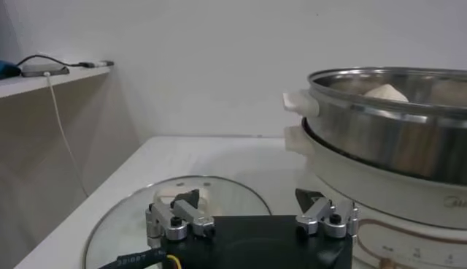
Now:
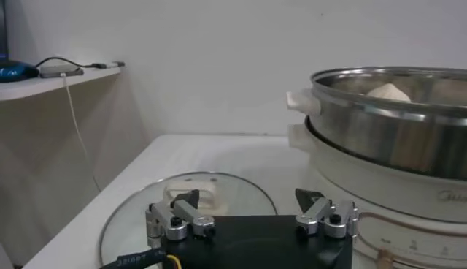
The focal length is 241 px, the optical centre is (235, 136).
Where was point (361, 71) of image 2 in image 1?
[359, 71]
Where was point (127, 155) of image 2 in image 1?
[117, 157]
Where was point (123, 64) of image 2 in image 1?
[112, 63]
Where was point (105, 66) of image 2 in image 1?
[93, 65]
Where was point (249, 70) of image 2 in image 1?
[243, 70]
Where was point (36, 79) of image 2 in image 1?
[17, 78]
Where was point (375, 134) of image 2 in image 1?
[377, 137]
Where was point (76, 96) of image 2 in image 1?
[60, 97]
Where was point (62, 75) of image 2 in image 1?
[46, 74]
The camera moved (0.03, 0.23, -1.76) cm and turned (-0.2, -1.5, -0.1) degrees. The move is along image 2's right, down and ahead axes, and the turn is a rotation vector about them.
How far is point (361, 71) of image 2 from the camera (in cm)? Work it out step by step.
Match in image 1: (359, 71)
Lens distortion: small
Corrected for the turn = (359, 71) rotated by (0.2, 1.5, 0.1) degrees = (367, 69)
Disparity in x = 367 - 361 = 6 px, too small to triangulate
Depth by eye ~ 44.7 cm
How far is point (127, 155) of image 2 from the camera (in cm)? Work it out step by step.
Match in image 1: (117, 157)
Lens distortion: small
Corrected for the turn = (117, 157) rotated by (0.2, 1.5, 0.1) degrees = (125, 156)
Disparity in x = 125 - 127 = -2 px, too small to triangulate
Depth by eye ~ 80.2 cm
